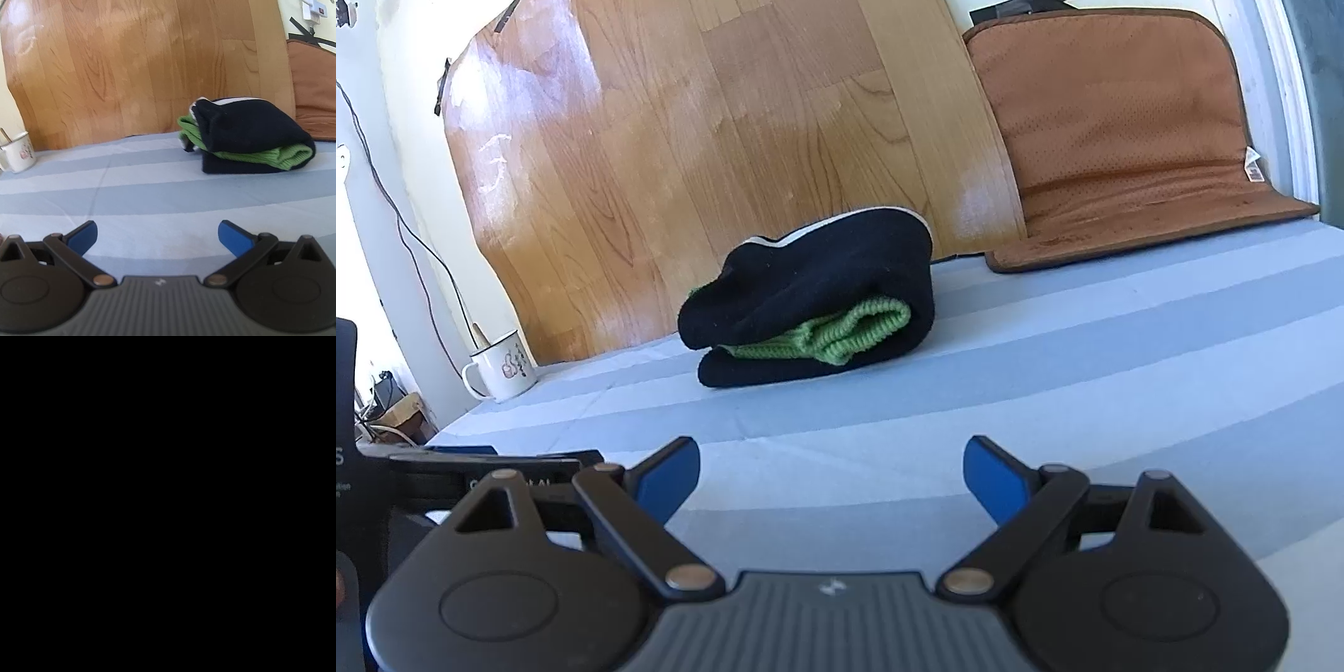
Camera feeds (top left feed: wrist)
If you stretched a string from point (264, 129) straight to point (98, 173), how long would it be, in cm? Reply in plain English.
Best guess: 28.4 centimeters.

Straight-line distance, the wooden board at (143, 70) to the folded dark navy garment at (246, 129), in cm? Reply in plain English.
Best guess: 29.1 centimeters.

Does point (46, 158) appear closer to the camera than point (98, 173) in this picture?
No

